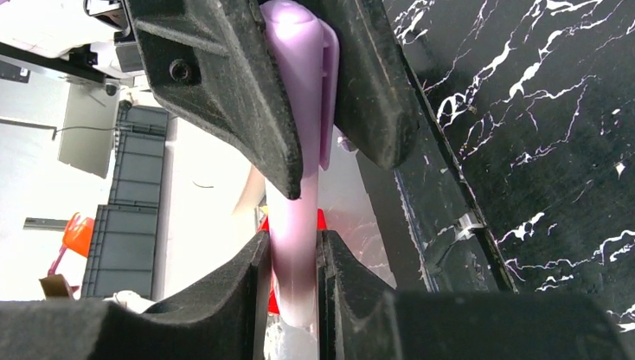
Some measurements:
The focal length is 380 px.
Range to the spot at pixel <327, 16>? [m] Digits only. 0.095
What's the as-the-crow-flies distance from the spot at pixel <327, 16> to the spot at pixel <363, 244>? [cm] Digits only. 38.4
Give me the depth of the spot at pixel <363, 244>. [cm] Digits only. 45.6
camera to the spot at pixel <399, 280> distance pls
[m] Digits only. 0.383
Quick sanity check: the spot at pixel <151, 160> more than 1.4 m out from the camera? yes
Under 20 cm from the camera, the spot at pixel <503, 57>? no
